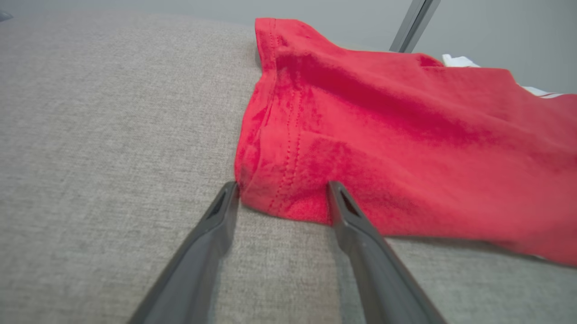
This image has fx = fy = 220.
**How far back from the lens is the point at <157, 230>? Round it. Write numbers in words.**
nine centimetres

**From this vantage point, how far off is the point at <162, 68>? Round it. Write numbers in words.**
sixteen centimetres

**Hey, which is nearer the camera, the point at <158, 61> or the point at <519, 231>?**
the point at <519, 231>

**Which is further off, the point at <63, 115> or the point at <210, 67>?**
the point at <210, 67>

